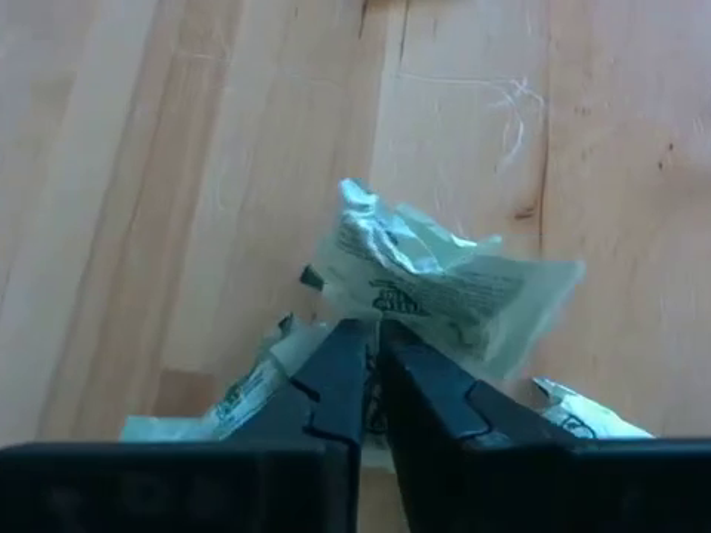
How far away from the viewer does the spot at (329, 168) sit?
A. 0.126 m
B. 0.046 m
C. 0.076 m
A.
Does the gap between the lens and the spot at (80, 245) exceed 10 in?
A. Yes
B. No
B.
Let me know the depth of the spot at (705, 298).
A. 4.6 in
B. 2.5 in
A.
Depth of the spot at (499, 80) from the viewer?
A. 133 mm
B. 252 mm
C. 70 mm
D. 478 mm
A.
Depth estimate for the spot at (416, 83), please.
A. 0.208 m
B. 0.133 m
B.
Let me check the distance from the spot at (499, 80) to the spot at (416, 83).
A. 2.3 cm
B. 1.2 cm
A.
